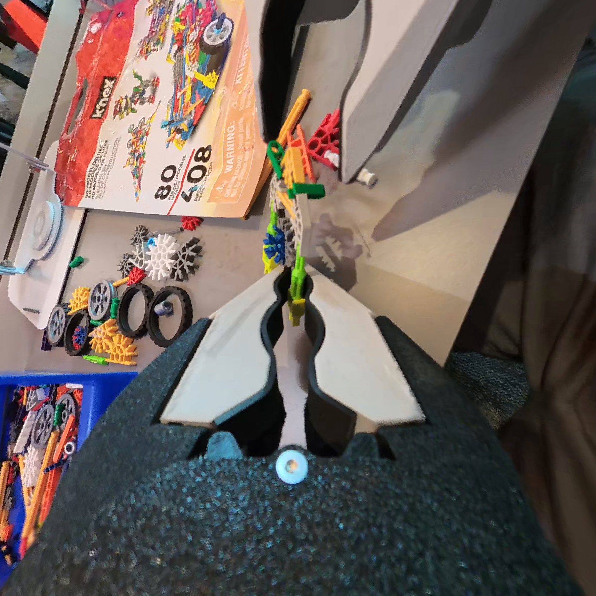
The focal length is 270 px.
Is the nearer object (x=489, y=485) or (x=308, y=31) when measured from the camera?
(x=489, y=485)

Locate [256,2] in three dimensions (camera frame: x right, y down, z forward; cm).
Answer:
(-1.4, -9.9, 8.8)

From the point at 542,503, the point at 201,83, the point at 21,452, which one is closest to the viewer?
the point at 542,503

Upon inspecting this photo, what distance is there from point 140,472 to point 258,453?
0.355ft

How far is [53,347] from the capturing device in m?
0.293

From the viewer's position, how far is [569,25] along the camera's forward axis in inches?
4.17

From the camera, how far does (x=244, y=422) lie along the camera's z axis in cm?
6.7

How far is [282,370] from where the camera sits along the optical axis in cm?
15.2

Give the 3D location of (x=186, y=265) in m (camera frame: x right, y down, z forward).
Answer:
(-0.080, -0.024, 0.194)

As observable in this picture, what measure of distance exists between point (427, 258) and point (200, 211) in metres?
0.149

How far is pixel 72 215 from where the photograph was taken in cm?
30.5

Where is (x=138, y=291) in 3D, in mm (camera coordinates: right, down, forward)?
(-136, -6, 229)

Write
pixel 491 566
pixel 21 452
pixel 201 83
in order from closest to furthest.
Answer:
pixel 491 566, pixel 201 83, pixel 21 452

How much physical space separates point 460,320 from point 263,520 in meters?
0.104

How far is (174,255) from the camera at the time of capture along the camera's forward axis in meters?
0.204

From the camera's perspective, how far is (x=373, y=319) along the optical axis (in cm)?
9.5

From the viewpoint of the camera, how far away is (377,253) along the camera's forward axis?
5.25 inches

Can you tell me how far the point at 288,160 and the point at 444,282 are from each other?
84mm

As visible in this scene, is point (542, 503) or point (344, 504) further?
point (542, 503)

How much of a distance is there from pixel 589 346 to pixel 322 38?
242 millimetres

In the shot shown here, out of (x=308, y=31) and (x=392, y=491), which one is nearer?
(x=392, y=491)

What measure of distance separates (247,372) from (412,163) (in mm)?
124

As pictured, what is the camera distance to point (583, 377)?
15.4 centimetres
